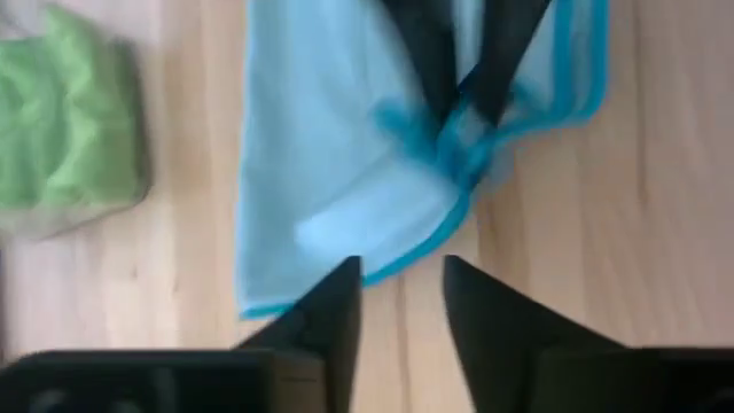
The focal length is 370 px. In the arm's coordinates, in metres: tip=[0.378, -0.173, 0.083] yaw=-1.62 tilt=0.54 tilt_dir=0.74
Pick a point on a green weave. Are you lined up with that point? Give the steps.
Green weave: pixel (90, 158)
Spot straight below the gripper: (458, 249)
Gap right in the image ≈ -0.251 m
Gap up in the image ≈ 0.058 m
Image right, in the arm's axes = (cos(yaw), sin(yaw)) = (cos(-1.62), sin(-1.62)) = (-0.049, -0.999)
Image up, in the arm's axes = (-sin(yaw), cos(yaw)) = (0.999, -0.049)
Move = gap right · image right + gap up · image up = -0.251 · (-0.049, -0.999) + 0.058 · (0.999, -0.049) = (0.070, 0.248) m
Goal = tip + move = (0.378, -0.173) + (0.070, 0.248) = (0.448, 0.075) m
Length of the move = √(0.070² + 0.248²) = 0.258 m
Lined up (within 0.02 m)? 0.258 ≥ 0.02, so no
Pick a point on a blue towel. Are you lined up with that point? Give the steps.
Blue towel: pixel (348, 194)
Spot straight below the gripper: (458, 249)
Gap right in the image ≈ -0.065 m
Gap up in the image ≈ 0.031 m
Image right, in the arm's axes = (cos(yaw), sin(yaw)) = (cos(-1.62), sin(-1.62)) = (-0.049, -0.999)
Image up, in the arm's axes = (-sin(yaw), cos(yaw)) = (0.999, -0.049)
Move = gap right · image right + gap up · image up = -0.065 · (-0.049, -0.999) + 0.031 · (0.999, -0.049) = (0.034, 0.063) m
Goal = tip + move = (0.378, -0.173) + (0.034, 0.063) = (0.412, -0.110) m
Length of the move = √(0.034² + 0.063²) = 0.072 m
Lined up (within 0.02 m)? 0.072 ≥ 0.02, so no
